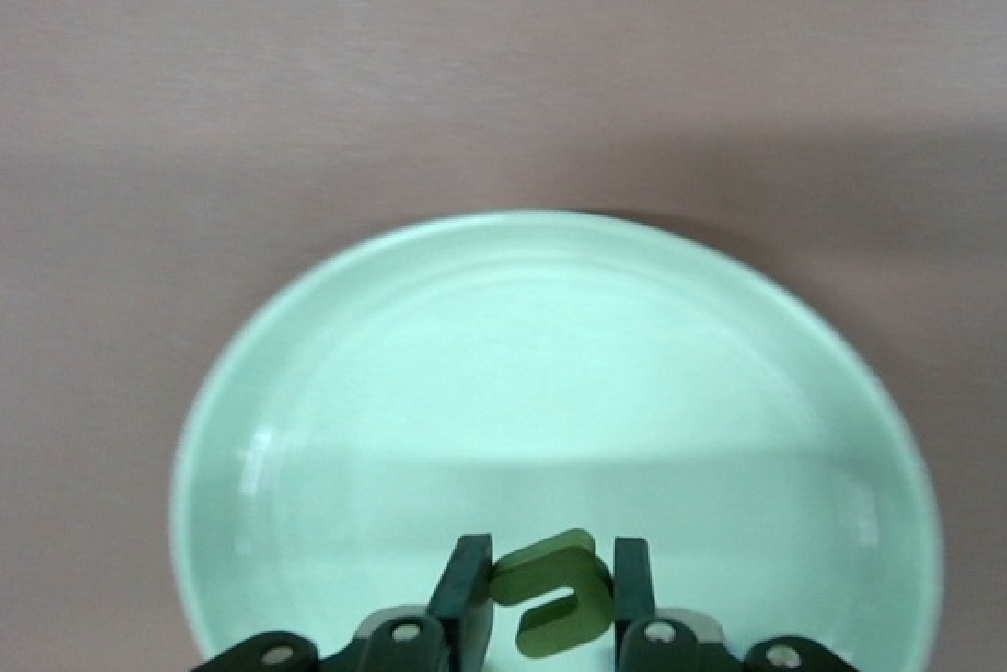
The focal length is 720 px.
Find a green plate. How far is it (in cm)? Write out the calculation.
Pixel: (518, 376)
Edges: (188, 421), (921, 466)
Apparent span = √((921 - 188)² + (466 - 421)²) = 734 px
Real span ≈ 18.0 cm
Depth = focal length · real span / apparent span = 720 · 18.0 / 734 = 17.7 cm
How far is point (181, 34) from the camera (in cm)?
17.9
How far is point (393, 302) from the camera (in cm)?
18.7
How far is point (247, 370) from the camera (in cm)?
18.0
